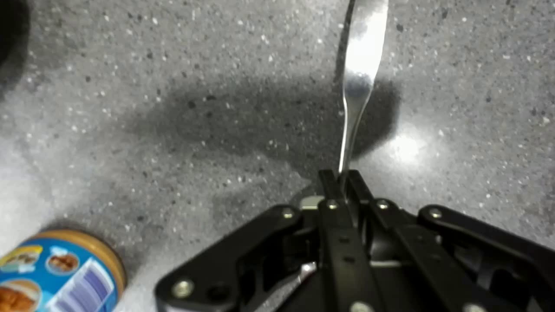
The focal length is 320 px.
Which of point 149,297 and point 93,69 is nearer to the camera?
point 149,297

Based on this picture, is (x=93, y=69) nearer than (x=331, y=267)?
No

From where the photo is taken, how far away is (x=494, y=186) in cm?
18.6

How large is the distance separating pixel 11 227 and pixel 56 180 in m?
0.055

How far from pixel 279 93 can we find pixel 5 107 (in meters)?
0.157

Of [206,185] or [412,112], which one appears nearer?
[412,112]

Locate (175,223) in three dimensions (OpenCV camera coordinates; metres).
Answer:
(-0.068, 0.044, 0.207)

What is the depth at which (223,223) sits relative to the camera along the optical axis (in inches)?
8.09

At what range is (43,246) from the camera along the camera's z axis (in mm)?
191

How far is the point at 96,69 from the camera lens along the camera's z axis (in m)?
0.172

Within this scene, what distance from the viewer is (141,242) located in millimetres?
215

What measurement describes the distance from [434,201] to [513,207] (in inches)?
1.85

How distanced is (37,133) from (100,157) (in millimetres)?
38

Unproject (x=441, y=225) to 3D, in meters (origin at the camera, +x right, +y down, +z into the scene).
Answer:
(0.058, 0.025, 0.114)

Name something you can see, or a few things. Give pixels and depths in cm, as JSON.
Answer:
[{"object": "silver spoon", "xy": [362, 52], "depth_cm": 14.9}]

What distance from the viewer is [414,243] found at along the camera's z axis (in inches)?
3.78

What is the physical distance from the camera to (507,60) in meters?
0.160

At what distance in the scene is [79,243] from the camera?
0.202 metres
